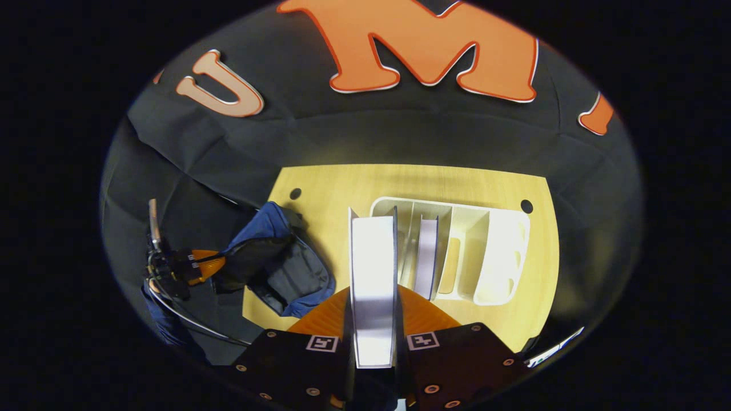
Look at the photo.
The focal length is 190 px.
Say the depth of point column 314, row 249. approx. 54.0 centimeters
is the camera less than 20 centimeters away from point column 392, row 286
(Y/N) Y
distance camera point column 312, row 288 approx. 47.9 centimeters
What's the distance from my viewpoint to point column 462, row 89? approx. 20.9 centimeters
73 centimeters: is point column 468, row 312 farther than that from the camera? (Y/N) N
